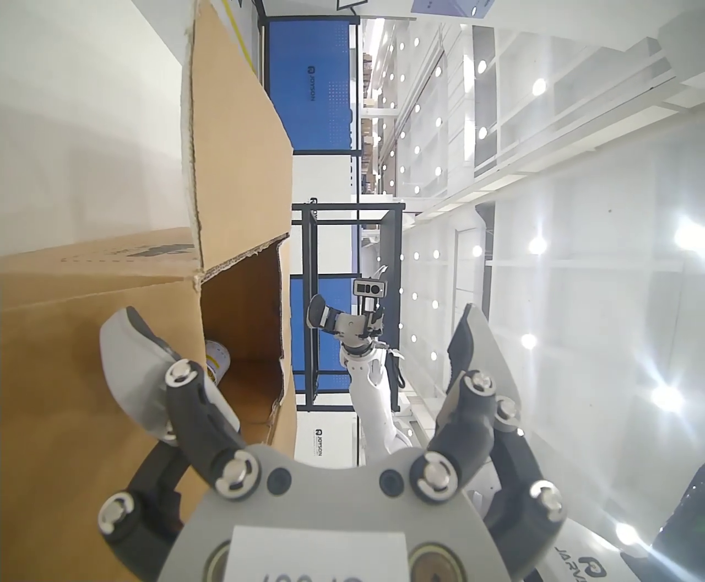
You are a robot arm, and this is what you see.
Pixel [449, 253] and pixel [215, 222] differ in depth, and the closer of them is pixel [215, 222].
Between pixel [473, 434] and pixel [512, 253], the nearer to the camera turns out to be pixel [473, 434].
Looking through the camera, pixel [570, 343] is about 12.1 ft away.
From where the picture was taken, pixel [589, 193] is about 11.6 ft away.
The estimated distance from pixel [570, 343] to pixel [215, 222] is 16.5 ft.
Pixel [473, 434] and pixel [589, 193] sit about 17.0 ft from each other.
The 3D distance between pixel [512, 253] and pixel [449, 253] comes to 4.0 ft.
